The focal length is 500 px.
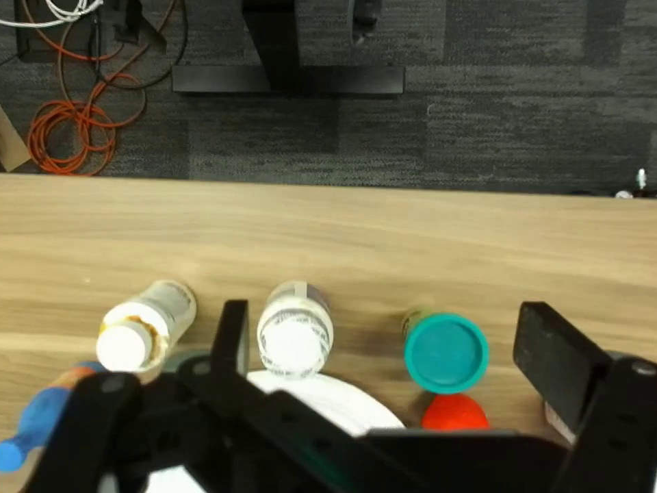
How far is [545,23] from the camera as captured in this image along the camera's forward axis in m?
1.371

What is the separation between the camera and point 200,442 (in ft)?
0.372

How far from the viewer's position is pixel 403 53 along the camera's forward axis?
53.47 inches

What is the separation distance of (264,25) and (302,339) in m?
0.664

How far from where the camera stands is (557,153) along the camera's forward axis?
1398 mm

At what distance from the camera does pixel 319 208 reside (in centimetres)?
35.2

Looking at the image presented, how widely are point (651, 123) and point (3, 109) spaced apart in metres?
1.763

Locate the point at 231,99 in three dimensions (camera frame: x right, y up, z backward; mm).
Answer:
(-266, 402, -1360)

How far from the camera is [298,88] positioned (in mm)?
1312

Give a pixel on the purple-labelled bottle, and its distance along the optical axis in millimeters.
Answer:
(293,335), 277 millimeters

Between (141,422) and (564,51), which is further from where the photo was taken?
(564,51)

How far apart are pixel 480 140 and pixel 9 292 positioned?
4.134 feet

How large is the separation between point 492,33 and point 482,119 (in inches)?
8.75

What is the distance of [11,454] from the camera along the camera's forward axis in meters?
0.253

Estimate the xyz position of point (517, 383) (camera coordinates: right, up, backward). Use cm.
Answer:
(13.5, -9.9, -37.3)

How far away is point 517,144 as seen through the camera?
139.2 centimetres

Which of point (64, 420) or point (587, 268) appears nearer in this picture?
point (64, 420)

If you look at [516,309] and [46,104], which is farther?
[46,104]
